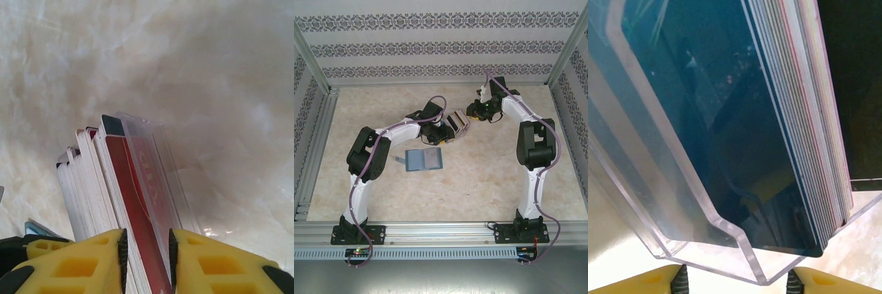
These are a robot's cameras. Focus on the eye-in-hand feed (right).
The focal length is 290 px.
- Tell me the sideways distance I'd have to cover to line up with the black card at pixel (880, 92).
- right: 3.3 cm
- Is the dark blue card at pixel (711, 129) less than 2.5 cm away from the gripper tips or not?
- no
